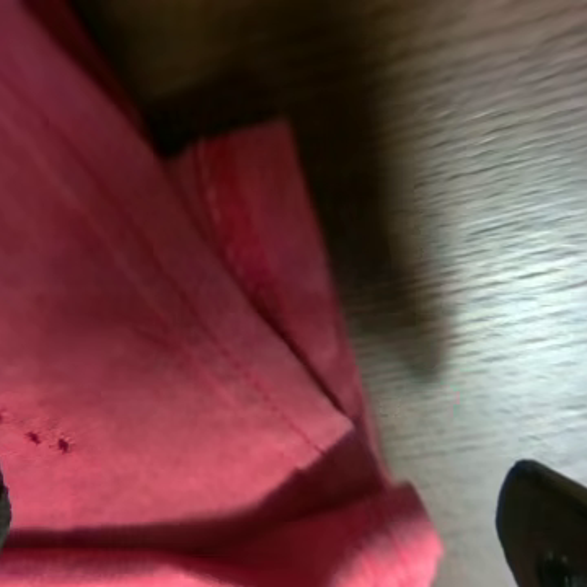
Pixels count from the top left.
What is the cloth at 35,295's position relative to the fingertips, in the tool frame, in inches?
1.5 inches to the left, 1.3 inches up and 0.4 inches forward.
